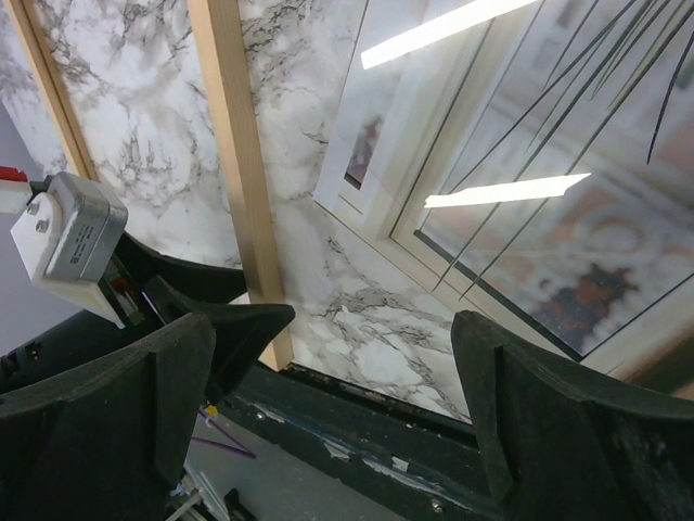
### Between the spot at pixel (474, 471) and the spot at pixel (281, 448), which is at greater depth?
the spot at pixel (281, 448)

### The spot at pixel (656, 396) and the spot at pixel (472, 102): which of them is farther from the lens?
the spot at pixel (472, 102)

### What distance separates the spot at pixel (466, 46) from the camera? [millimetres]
168 millimeters

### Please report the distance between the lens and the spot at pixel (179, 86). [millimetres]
316 millimeters

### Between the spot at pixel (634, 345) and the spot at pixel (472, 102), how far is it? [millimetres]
123 millimeters

